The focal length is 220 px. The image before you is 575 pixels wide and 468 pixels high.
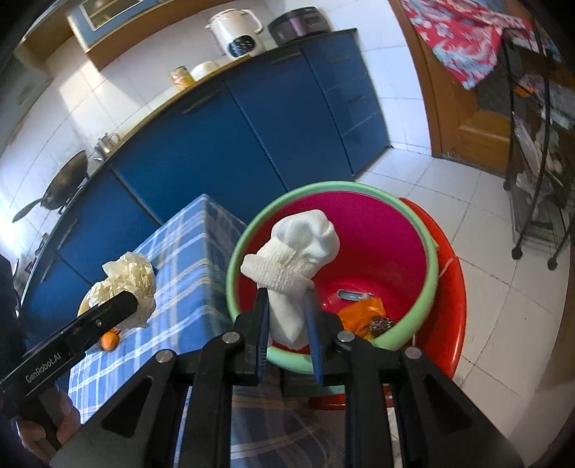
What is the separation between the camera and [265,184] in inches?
33.57

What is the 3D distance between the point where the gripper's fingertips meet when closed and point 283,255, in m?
0.031

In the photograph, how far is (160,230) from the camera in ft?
1.530

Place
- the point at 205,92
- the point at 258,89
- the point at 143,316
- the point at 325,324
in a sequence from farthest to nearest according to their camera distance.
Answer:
1. the point at 258,89
2. the point at 205,92
3. the point at 143,316
4. the point at 325,324

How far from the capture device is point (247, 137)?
28.87 inches

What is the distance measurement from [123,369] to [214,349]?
0.977 ft

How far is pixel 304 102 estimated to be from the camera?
0.792 meters

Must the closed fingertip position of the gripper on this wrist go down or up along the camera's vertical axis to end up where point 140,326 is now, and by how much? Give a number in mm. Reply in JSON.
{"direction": "down", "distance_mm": 38}

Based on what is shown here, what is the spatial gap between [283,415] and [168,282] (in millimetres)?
246

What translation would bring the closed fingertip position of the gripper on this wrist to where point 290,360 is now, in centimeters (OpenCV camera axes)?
(0.2, 6.5, 3.4)

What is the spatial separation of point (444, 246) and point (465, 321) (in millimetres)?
92

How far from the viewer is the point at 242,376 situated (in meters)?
0.064

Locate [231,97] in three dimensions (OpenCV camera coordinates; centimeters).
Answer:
(-18.7, -48.9, 63.6)

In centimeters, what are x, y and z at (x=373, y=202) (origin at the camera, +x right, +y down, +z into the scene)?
(12.0, -4.9, 28.3)

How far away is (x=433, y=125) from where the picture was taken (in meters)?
0.839

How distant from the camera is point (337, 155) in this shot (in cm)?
100.1

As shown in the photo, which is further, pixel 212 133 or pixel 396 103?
pixel 396 103

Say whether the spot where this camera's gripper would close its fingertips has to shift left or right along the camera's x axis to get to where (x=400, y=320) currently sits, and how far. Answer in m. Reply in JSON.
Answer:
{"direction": "right", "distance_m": 0.091}

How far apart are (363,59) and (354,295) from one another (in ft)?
3.868

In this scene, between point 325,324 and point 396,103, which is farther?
point 396,103

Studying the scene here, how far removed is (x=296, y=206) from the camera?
0.326m

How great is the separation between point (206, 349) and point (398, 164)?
1297 millimetres

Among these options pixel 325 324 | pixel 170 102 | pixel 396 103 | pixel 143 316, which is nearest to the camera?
pixel 325 324

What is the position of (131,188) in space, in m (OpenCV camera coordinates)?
(-0.502, -0.162, 0.575)

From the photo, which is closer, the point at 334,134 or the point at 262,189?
the point at 262,189

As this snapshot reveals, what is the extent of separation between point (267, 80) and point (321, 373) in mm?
882

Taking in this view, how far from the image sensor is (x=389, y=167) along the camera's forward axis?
1102mm
